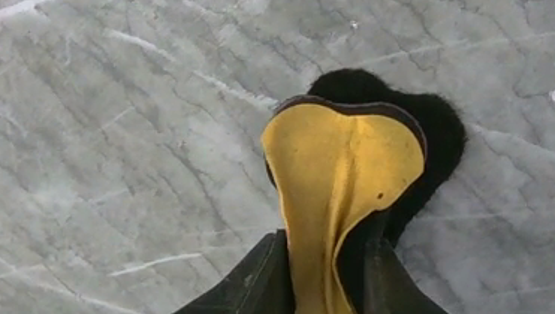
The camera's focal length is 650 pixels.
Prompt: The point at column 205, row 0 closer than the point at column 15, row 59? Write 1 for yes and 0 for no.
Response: 1

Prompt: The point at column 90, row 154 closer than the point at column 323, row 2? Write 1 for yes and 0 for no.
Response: 0

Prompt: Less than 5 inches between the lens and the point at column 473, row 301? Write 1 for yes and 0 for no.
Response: 0

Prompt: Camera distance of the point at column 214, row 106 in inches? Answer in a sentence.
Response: Relative to the camera, the point at column 214, row 106 sits at a depth of 6.5 inches.

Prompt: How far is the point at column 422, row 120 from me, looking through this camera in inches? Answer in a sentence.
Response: From the lens, the point at column 422, row 120 is about 5.8 inches away.

